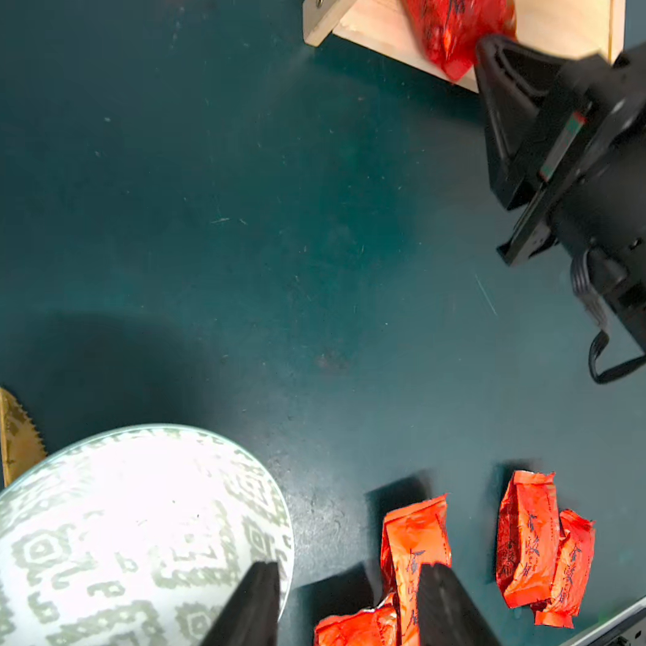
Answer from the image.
[request] If the robot picked up the red tea bag at pixel (527, 531), would it need to carry it left or right to reach the patterned bowl at pixel (95, 569)?
[reply] Left.
[request] Is the red tea bag at pixel (527, 531) closer to the camera or farther from it than the patterned bowl at pixel (95, 569)?
[reply] Farther.
